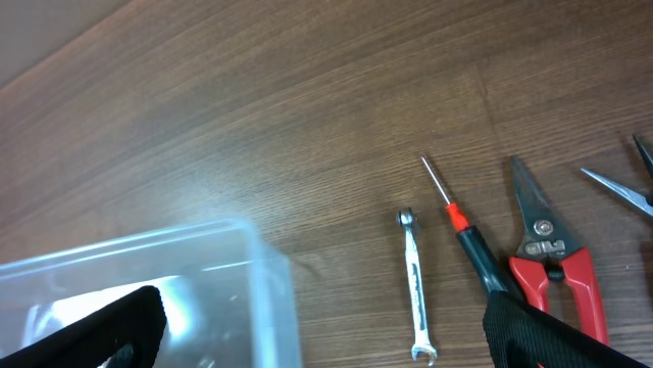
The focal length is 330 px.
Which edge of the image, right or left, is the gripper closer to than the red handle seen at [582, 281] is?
Left.
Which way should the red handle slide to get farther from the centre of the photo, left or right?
Right.
